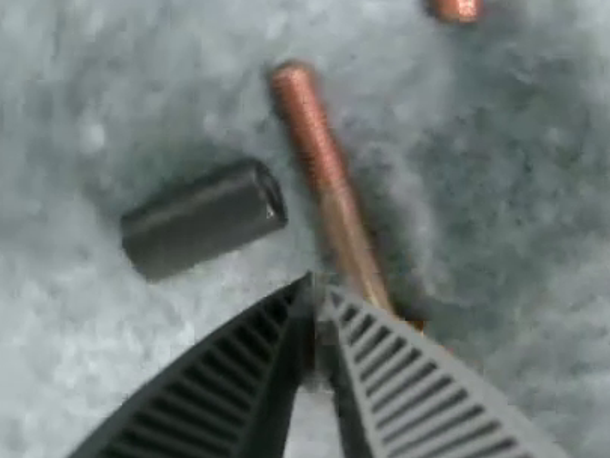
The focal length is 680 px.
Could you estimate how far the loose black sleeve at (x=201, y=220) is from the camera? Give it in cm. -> ~15.0 centimeters.
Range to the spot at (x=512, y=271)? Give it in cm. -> ~15.9 centimeters.
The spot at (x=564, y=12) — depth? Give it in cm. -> ~14.0 centimeters.
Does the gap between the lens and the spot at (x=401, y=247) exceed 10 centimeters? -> Yes.
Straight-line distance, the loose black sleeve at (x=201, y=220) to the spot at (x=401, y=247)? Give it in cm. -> ~4.7 centimeters.
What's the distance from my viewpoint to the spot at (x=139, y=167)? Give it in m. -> ~0.159 meters.
